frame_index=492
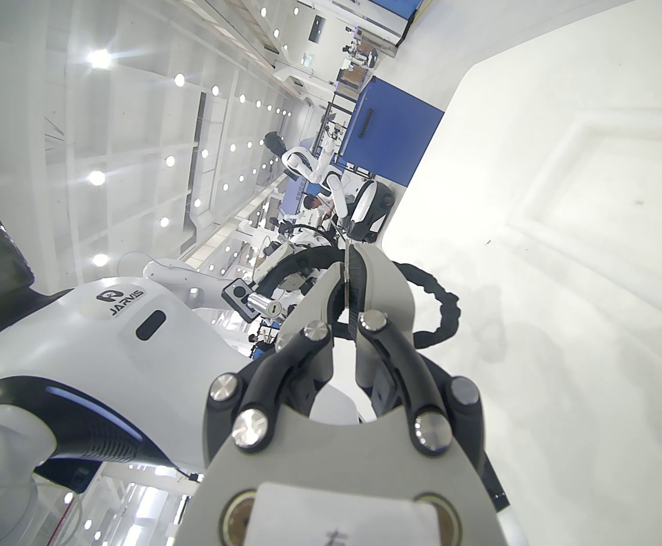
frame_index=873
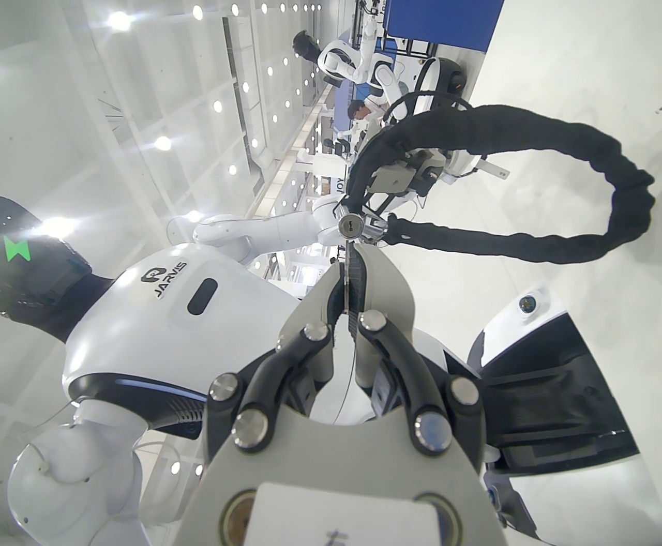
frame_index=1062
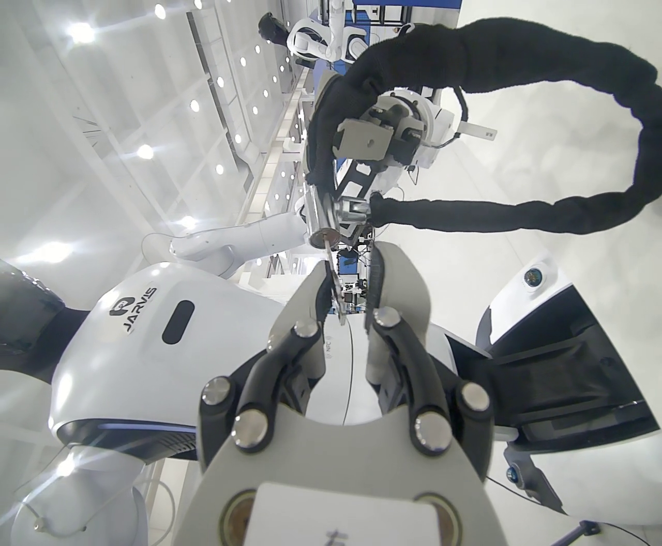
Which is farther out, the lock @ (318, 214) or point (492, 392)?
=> point (492, 392)
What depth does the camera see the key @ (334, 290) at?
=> 11.1 centimetres
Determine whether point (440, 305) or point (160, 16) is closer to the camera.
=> point (440, 305)
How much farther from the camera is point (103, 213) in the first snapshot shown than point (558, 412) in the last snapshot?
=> 276.1 centimetres
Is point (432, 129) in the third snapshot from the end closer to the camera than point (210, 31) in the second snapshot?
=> yes
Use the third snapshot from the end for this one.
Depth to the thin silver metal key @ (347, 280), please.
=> 12.3 centimetres
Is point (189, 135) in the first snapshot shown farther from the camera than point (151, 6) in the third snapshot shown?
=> yes
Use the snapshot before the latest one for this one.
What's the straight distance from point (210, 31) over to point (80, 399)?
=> 546.7 centimetres
